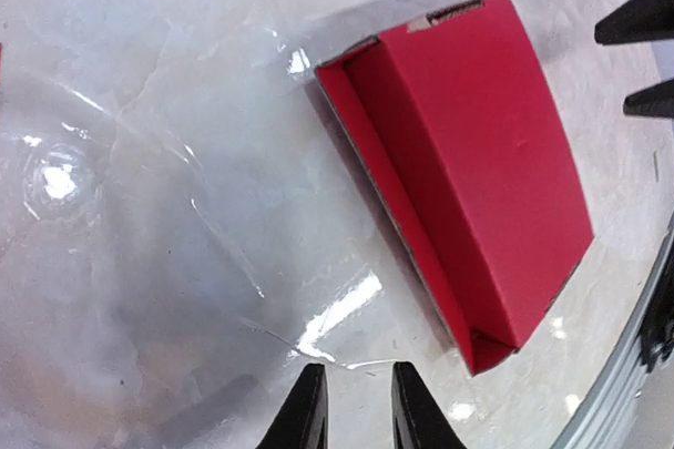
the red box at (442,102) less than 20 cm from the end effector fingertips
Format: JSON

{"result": true}

